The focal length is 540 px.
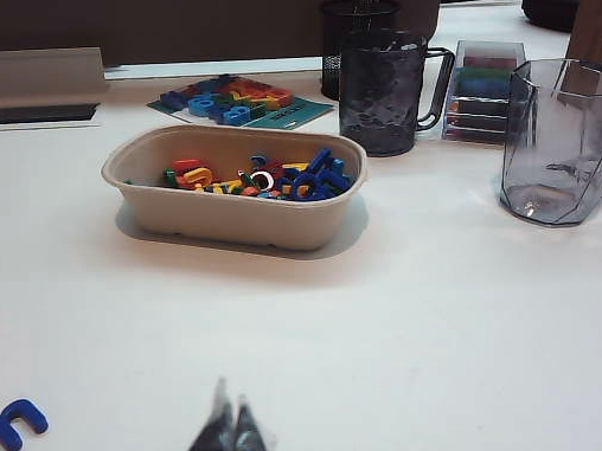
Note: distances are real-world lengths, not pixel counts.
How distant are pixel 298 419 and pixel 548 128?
0.25 m

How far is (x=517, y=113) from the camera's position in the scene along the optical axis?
1.237 feet

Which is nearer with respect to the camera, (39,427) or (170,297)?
(39,427)

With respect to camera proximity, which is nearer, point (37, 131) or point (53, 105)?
point (37, 131)

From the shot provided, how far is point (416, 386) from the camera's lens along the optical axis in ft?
0.92

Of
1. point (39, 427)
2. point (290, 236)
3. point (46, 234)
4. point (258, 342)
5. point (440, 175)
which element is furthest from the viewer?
point (440, 175)

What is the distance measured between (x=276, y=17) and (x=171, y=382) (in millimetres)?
511

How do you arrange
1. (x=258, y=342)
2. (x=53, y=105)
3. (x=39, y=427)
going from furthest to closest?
(x=53, y=105), (x=258, y=342), (x=39, y=427)

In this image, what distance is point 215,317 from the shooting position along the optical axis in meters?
0.32

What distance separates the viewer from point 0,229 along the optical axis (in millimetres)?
402

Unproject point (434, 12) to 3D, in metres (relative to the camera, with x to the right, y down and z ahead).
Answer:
(0.168, -0.270, 0.679)

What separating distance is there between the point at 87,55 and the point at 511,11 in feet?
2.45

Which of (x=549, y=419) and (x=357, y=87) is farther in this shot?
(x=357, y=87)

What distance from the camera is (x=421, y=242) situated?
0.38 metres

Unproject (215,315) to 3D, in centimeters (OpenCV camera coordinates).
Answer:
(-5.1, 5.4, 32.2)

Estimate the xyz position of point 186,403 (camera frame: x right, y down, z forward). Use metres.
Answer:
(-0.057, 0.088, 0.270)

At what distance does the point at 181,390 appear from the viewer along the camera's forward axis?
27.7 cm

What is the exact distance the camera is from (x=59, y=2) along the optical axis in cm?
62.2

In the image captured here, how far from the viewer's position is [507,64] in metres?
0.58

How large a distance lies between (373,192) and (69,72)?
417 mm

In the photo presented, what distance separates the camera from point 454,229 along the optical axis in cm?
39.6

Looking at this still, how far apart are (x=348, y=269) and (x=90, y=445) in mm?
183

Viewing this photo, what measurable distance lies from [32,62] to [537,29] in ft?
2.45
